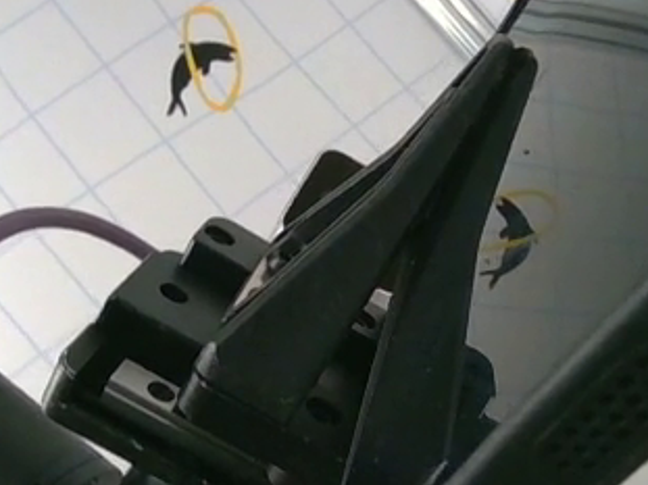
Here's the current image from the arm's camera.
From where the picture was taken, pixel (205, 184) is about 79.1 centimeters away.
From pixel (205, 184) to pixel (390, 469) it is 66.7 centimeters.
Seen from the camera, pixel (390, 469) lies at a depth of 14.3 centimeters.
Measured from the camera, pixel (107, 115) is 79.6 centimeters away.
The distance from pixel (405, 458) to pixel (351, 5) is 78.2 centimeters.
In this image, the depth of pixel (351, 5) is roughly 87.2 centimeters.
